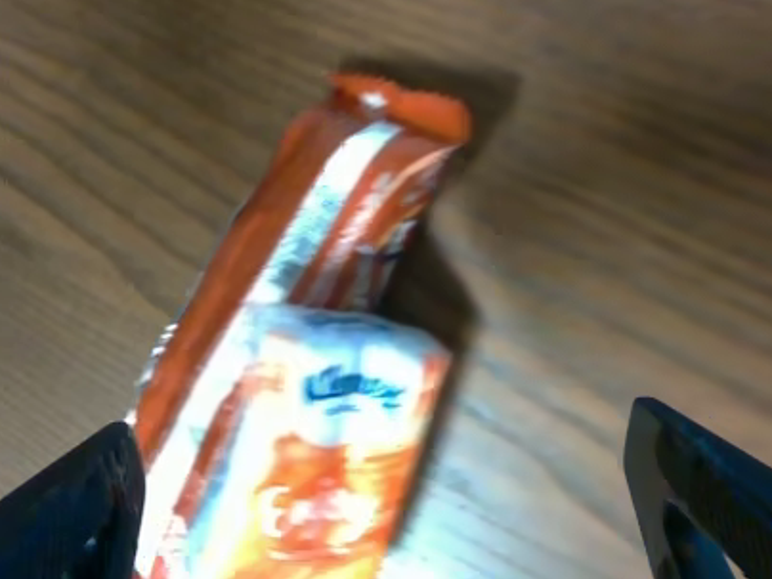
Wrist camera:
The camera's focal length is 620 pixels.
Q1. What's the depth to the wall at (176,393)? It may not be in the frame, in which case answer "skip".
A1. skip

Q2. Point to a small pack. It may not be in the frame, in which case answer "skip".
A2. (337,455)

